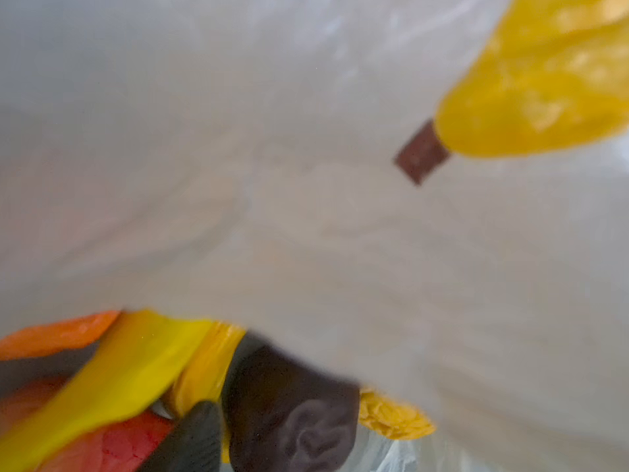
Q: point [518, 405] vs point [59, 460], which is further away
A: point [518, 405]
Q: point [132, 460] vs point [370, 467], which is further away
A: point [370, 467]
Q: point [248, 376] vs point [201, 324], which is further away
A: point [248, 376]
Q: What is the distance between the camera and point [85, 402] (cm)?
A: 15.2
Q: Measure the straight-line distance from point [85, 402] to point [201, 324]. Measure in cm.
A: 3.9
